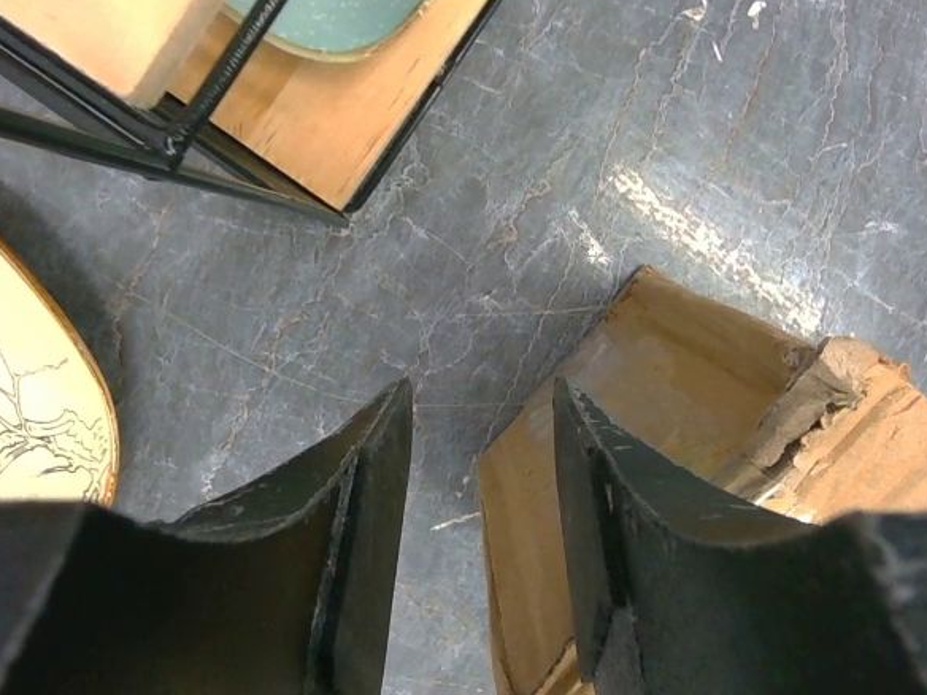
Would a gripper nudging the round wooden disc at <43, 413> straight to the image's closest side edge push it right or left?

left

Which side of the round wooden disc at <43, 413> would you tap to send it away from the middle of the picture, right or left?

right

